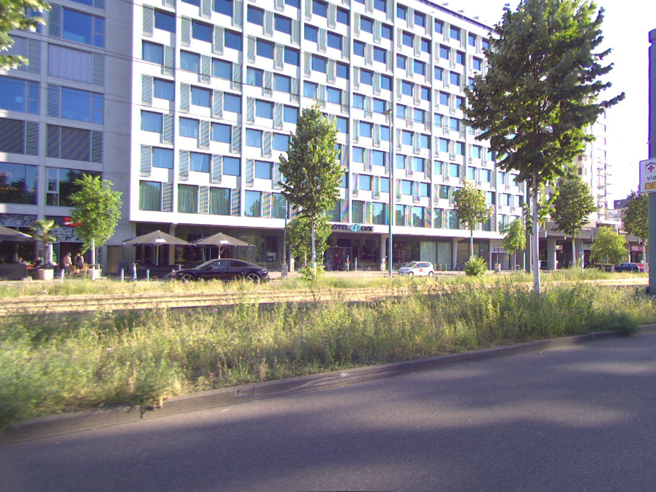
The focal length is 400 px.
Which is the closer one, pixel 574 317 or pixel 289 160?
pixel 574 317

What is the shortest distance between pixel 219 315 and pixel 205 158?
31.4m

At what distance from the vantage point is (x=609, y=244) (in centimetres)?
5576

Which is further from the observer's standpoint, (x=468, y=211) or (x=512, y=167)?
(x=468, y=211)

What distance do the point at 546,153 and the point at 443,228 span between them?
42.5 meters

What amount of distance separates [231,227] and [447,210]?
86.2ft

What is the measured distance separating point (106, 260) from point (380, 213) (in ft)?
89.0

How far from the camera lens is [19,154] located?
32155mm

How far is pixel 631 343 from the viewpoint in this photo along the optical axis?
6.43 metres

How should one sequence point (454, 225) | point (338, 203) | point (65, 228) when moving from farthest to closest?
point (454, 225) > point (338, 203) > point (65, 228)

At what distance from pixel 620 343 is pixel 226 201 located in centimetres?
3452

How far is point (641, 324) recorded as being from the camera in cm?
757

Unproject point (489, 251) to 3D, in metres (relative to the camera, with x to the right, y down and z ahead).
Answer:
(22.93, 0.71, 56.15)

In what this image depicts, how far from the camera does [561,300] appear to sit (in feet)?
25.7

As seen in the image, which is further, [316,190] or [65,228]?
[65,228]

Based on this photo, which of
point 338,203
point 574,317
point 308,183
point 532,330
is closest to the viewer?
point 532,330

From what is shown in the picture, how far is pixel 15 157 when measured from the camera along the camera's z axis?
32.0 meters

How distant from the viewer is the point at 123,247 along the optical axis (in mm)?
35225

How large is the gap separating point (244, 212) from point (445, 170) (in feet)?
85.4

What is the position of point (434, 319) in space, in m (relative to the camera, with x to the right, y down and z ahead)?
(1.72, 1.13, 6.39)

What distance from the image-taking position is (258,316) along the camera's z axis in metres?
8.01

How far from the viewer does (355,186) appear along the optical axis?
43.7 meters

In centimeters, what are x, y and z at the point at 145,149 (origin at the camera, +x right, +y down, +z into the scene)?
(-1499, -765, 3430)
